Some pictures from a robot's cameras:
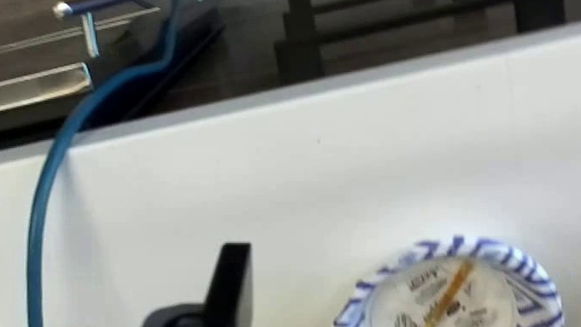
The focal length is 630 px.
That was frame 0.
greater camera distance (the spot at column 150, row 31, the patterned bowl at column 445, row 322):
spot at column 150, row 31
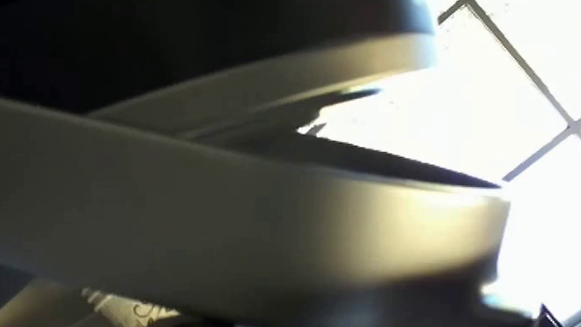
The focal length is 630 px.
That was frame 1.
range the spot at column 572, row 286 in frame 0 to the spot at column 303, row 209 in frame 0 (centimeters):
19
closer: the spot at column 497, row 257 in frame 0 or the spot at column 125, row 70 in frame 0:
spot at column 497, row 257 in frame 0
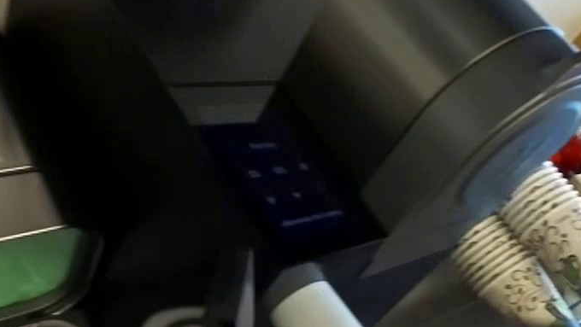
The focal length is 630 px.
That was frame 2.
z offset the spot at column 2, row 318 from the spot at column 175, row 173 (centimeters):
9
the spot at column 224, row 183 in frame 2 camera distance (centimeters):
32
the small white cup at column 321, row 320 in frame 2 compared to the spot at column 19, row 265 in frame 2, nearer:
small white cup at column 321, row 320 in frame 2
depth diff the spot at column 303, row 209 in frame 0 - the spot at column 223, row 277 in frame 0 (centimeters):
26
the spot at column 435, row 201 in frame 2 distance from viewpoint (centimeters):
33
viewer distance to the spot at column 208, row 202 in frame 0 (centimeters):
40
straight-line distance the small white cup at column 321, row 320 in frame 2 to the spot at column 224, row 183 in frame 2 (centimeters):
9
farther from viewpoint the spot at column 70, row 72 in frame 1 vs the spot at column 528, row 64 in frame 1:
spot at column 528, row 64 in frame 1
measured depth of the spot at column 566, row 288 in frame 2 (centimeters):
76
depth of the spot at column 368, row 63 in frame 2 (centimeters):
34
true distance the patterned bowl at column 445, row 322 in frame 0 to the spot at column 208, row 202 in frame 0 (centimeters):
18
